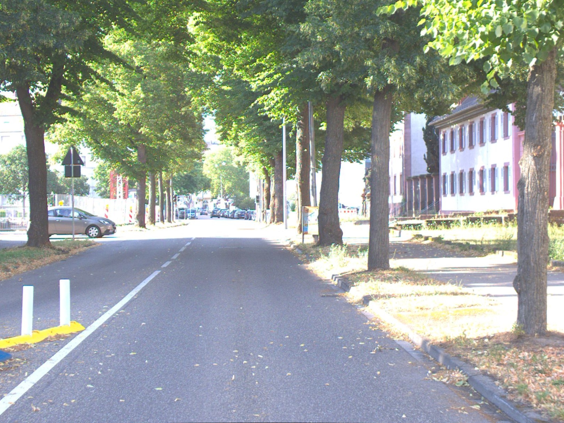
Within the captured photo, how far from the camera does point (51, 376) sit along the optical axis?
10.5 m

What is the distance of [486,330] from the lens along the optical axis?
42.2 ft

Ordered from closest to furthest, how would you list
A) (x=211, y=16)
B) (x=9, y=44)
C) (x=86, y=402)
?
(x=86, y=402) → (x=9, y=44) → (x=211, y=16)

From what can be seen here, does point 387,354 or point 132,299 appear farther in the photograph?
point 132,299

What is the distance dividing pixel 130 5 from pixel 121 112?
3830 cm

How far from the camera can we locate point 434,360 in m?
12.0

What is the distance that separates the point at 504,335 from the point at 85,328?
183 inches

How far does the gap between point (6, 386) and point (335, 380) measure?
281cm

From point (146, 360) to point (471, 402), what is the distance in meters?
3.48

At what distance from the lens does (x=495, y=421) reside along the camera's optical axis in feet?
28.2

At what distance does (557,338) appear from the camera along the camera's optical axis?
1146 cm

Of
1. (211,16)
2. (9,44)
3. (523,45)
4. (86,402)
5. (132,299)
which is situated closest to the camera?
(86,402)

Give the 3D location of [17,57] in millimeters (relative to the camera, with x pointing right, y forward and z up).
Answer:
(-4830, 21958, 2787)

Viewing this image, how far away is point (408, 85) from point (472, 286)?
391 centimetres

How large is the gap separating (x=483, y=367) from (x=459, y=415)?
1877 mm

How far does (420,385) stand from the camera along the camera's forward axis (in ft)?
33.7

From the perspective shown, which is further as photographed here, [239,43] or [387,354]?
[239,43]

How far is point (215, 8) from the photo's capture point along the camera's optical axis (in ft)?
125

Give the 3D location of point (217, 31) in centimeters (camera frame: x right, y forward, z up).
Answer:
(-222, 4135, 613)

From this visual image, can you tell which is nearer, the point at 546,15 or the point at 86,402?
the point at 86,402

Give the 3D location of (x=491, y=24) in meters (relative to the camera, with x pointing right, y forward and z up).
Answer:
(1.96, 11.32, 1.74)

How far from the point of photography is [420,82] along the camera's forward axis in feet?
70.6

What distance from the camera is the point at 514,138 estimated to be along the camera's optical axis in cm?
6714
